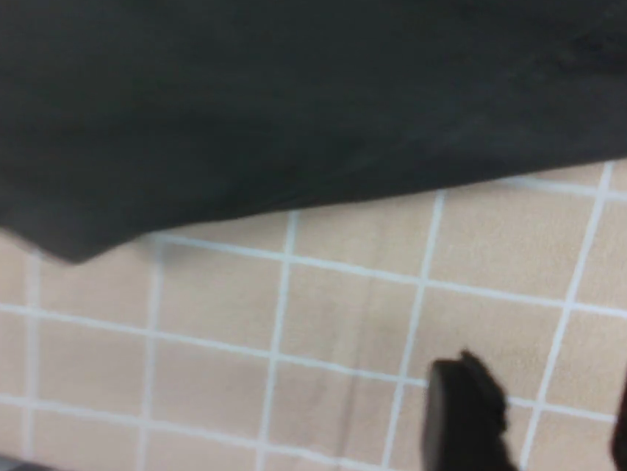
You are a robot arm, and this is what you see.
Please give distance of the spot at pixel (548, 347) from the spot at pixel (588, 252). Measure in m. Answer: 0.04 meters.
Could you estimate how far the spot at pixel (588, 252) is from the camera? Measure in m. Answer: 0.23 meters.
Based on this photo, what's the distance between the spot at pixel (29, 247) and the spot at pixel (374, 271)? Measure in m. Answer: 0.13 meters.
